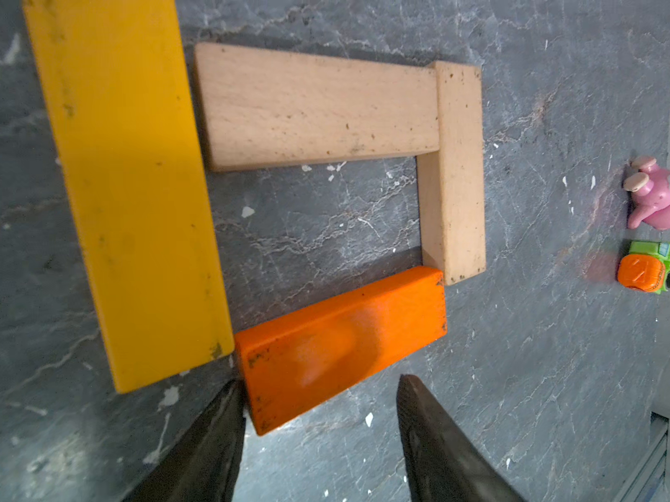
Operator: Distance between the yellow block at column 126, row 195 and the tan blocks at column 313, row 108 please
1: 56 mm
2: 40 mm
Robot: 1
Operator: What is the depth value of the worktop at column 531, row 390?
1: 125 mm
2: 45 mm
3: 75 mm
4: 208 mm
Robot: 4
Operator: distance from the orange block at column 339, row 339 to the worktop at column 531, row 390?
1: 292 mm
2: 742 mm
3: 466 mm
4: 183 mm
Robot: 4
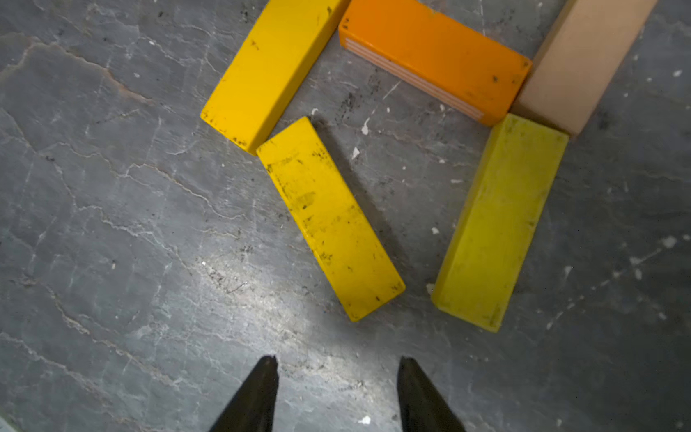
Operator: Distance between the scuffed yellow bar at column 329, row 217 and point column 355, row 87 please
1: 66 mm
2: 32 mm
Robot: 1
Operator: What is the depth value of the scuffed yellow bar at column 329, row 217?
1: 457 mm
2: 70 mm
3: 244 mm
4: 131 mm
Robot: 4
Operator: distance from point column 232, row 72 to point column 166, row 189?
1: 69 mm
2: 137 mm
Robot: 1
